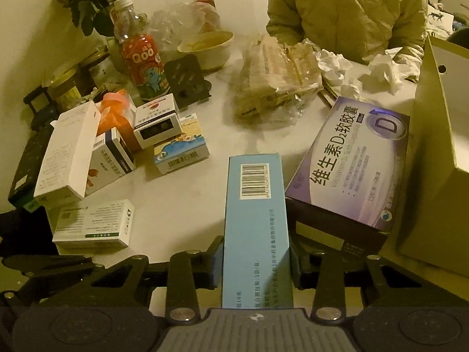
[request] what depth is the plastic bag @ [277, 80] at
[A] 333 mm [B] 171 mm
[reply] A
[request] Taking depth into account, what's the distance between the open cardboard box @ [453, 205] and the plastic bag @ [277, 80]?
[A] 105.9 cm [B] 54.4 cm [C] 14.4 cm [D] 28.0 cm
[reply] D
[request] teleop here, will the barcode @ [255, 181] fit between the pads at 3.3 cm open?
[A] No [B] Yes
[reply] B
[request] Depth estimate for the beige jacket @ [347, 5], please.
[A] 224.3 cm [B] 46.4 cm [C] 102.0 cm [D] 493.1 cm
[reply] B
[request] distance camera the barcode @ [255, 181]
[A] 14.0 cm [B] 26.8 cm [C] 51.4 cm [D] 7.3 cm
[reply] A
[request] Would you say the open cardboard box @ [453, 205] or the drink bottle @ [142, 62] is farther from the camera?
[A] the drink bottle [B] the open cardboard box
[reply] A
